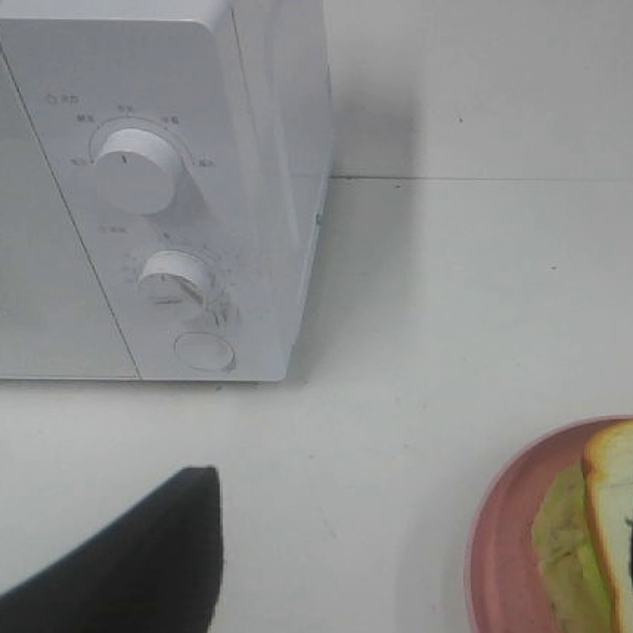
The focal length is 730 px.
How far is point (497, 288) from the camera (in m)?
0.563
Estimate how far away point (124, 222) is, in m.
0.380
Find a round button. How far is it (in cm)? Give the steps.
Location: (137, 170)
Endpoints: (120, 207), (156, 136)
Size in pixels = √((156 - 120)² + (207 - 136)²) = 80 px
Real size ≈ 3.9 cm
Distance from the camera = focal length · real size / size in pixels = 730 · 3.9 / 80 = 35.6 cm
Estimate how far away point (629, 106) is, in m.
0.740
